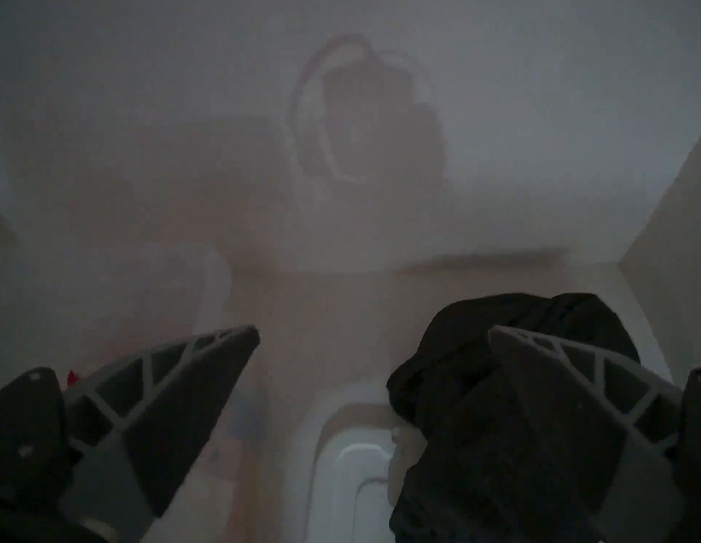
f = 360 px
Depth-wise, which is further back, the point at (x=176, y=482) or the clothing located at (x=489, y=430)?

the clothing located at (x=489, y=430)

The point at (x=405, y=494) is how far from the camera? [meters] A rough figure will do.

Somewhere near 0.31 meters.

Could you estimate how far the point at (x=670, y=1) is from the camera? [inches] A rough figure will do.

About 8 inches.

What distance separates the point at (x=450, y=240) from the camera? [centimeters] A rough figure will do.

Looks like 48 centimeters.

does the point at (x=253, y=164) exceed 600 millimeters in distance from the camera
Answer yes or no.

no

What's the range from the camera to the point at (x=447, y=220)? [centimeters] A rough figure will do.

That's 45 centimeters.

